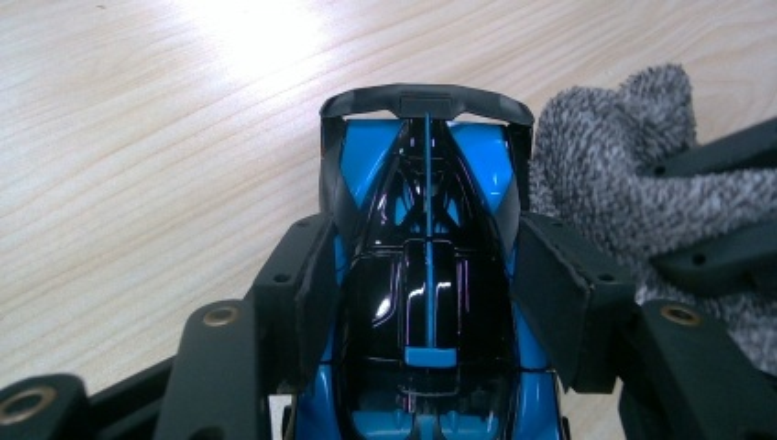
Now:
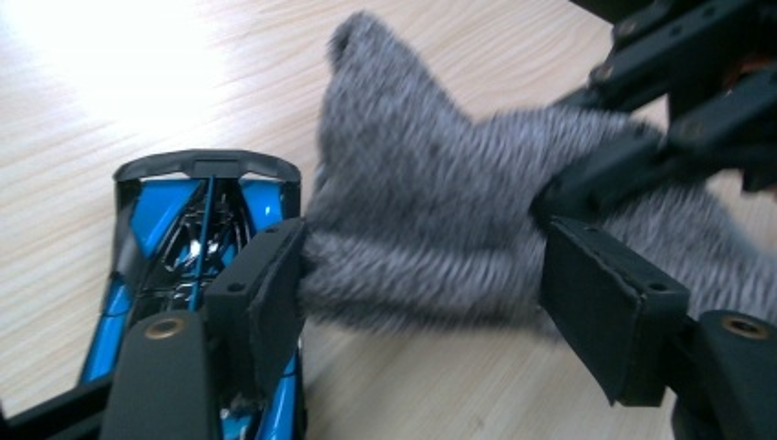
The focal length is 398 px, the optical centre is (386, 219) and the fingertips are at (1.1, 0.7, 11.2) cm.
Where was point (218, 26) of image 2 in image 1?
out of view
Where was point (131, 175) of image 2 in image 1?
[336, 111]
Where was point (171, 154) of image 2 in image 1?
[376, 89]
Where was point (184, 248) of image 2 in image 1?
[398, 200]
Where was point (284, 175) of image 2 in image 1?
[511, 115]
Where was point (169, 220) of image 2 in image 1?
[379, 167]
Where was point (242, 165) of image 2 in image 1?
[457, 104]
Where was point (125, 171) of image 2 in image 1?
[331, 106]
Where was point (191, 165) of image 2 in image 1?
[398, 103]
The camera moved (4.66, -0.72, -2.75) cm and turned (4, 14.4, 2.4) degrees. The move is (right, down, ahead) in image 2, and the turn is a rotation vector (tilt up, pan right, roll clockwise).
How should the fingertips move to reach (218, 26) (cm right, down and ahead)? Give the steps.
Match in image 1: out of view, so can't triangulate
Depth by eye ≈ 26.4 cm
Right of the camera = (x − centre x) × depth ÷ focal length = (218 − 386) × 26.4 ÷ 398 = -11.1 cm
Down from the camera = (y − centre y) × depth ÷ focal length = (26 − 219) × 26.4 ÷ 398 = -12.8 cm
From the fingertips = (right, down, depth) − fingertips = (-11.1, -12.8, 26.4) − (1.1, 0.7, 11.2) = (-12.2, -13.5, 15.2) cm
Between the fingers? no
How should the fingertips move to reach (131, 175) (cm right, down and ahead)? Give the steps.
Match in image 1: (336, 111)
Lens distortion: small
Corrected for the turn = (336, 111) rotated by (-4, -14.4, -2.4) degrees = (226, 139)
Shift in x = 226 − 131 = 95 px
Pixels from centre = 226 − 386 = -160 px
Depth = (focal length × move right − pixels from centre × move ahead) ÷ shift = (398 × 4.66 − (-160) × (-2.75)) ÷ 95 = (1854.68 − 440) ÷ 95 = 1414.68 ÷ 95 = 14.9 cm
Right of the camera = (x − centre x) × depth ÷ focal length = (131 − 386) × 14.9 ÷ 398 = -9.5 cm
Down from the camera = (y − centre y) × depth ÷ focal length = (175 − 219) × 14.9 ÷ 398 = -1.6 cm
From the fingertips = (right, down, depth) − fingertips = (-9.5, -1.6, 14.9) − (1.1, 0.7, 11.2) = (-10.6, -2.3, 3.7) cm
Between the fingers? no
